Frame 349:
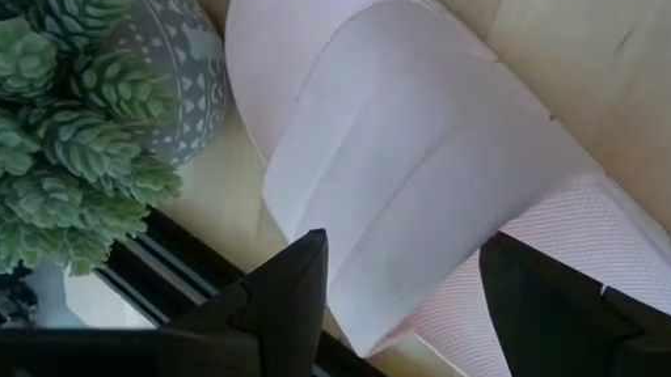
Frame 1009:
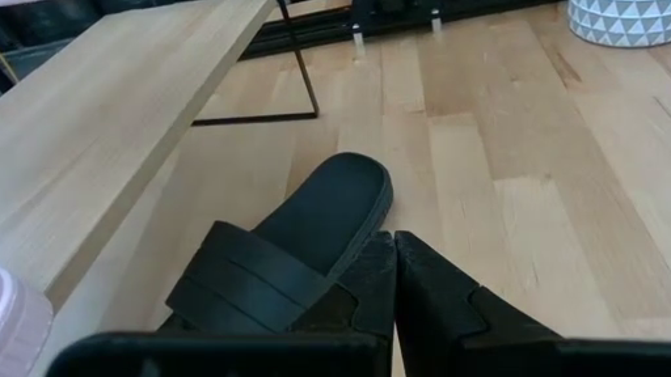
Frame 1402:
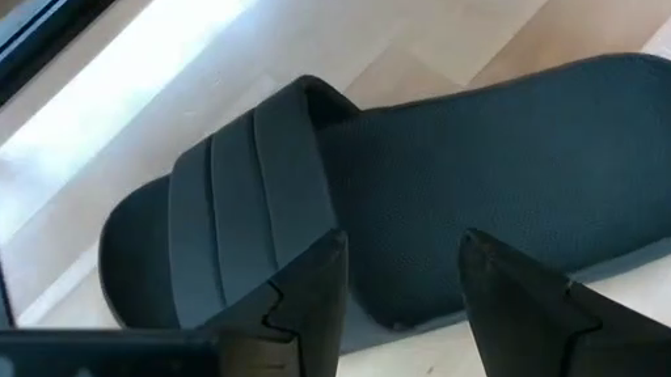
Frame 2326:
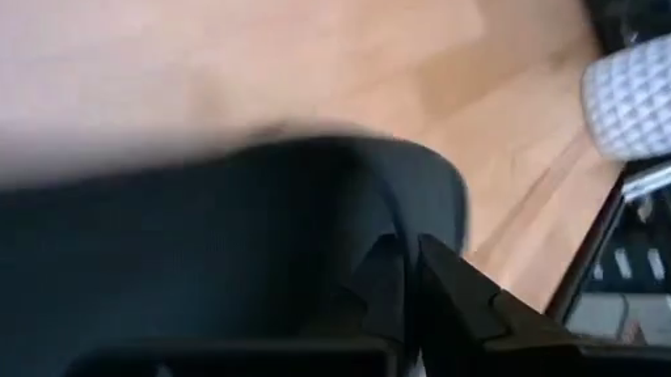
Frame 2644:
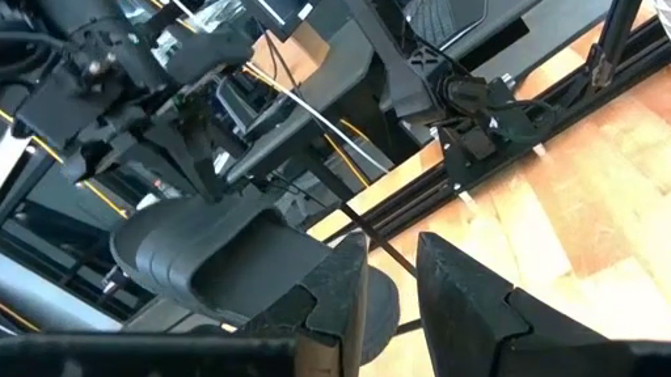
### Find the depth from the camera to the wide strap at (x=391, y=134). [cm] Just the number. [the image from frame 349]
12.0

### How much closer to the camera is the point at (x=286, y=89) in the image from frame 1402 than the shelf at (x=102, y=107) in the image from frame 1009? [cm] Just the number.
15.3

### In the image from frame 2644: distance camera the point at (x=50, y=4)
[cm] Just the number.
31.6

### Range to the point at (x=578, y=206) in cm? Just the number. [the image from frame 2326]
45.7

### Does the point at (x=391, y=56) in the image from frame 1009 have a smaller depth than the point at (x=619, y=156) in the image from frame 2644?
No

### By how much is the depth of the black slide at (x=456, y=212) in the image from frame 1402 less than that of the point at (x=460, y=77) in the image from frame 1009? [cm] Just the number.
33.1

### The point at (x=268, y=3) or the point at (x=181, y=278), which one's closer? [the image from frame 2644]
point at (x=181, y=278)

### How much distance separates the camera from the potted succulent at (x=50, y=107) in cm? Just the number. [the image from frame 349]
12.9

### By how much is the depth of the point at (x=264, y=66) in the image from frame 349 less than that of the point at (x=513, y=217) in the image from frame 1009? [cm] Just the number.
16.3

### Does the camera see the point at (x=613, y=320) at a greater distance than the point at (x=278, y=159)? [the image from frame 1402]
No

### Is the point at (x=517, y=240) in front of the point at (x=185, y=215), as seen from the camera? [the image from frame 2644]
No

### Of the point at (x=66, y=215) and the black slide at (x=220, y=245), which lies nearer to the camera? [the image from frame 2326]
point at (x=66, y=215)

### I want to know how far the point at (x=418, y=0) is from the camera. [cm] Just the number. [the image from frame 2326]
30.4

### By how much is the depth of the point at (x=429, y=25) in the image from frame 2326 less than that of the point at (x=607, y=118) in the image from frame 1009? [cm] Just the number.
6.5

